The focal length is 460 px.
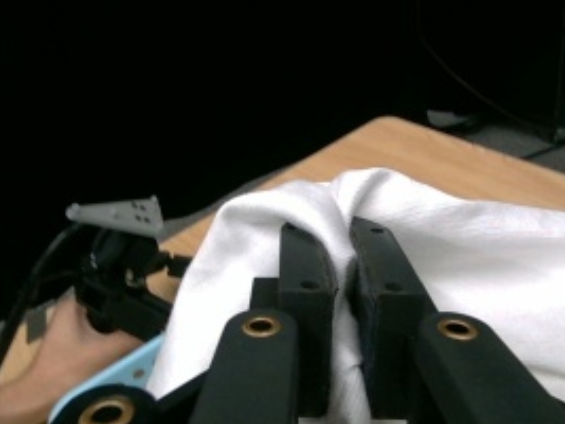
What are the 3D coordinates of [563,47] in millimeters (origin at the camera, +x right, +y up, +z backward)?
(775, 451, -1253)

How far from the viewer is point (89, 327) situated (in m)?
0.375

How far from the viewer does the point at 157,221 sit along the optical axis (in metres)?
0.365

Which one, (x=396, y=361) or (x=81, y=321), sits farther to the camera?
(x=81, y=321)

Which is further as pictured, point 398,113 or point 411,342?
point 398,113

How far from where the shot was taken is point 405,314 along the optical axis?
0.258 feet

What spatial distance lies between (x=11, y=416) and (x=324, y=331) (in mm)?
374

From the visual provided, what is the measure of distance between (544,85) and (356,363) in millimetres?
1513

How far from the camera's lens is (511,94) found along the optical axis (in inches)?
55.84

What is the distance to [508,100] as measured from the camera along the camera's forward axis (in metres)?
1.438

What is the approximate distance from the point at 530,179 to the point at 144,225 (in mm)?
386

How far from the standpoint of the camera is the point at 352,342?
0.293 ft

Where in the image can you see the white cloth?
(521, 263)

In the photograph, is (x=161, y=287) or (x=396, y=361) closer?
(x=396, y=361)

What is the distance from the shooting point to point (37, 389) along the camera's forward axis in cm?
36.0

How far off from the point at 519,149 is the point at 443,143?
113.4 centimetres

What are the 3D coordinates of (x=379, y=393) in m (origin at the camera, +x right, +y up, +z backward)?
(0.018, -0.033, -0.082)

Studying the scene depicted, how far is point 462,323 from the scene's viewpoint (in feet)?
0.240
